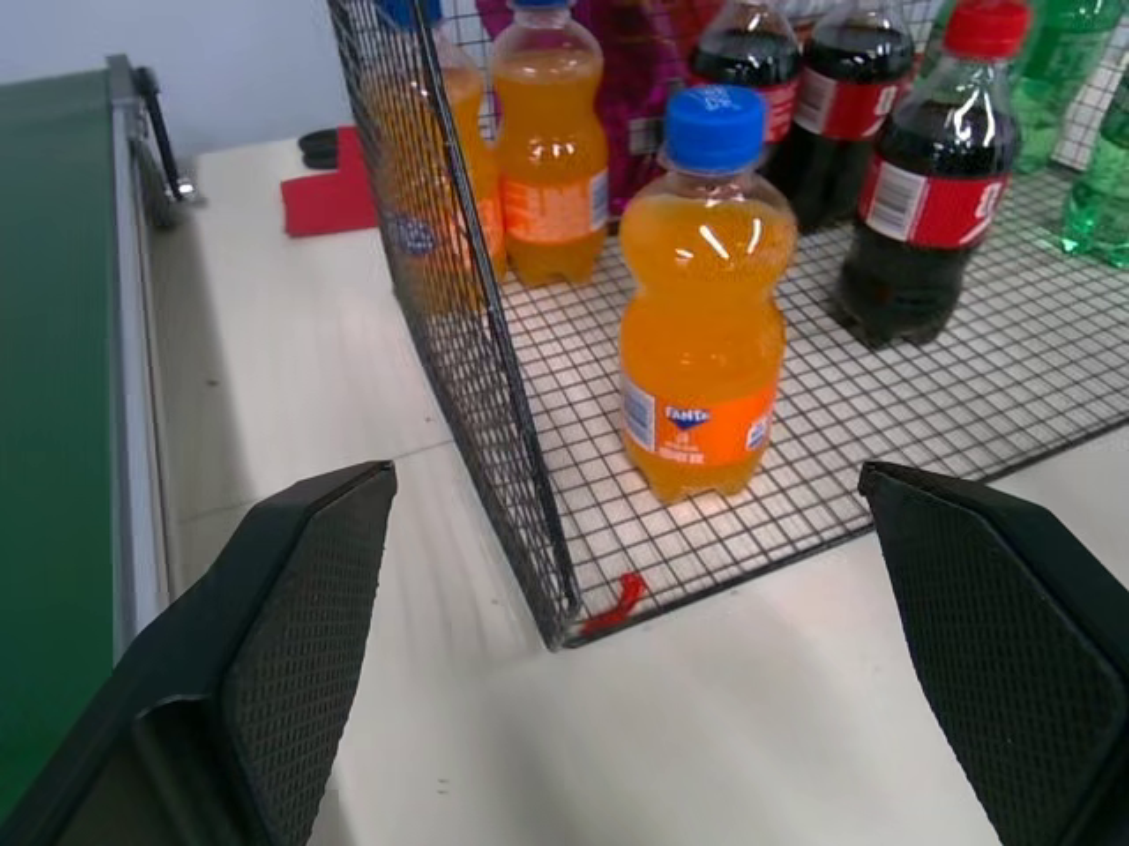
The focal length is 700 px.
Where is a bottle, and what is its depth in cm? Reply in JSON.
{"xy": [701, 318], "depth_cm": 23.5}
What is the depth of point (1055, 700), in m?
0.063
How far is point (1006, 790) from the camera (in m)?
0.070
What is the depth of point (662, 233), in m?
0.221
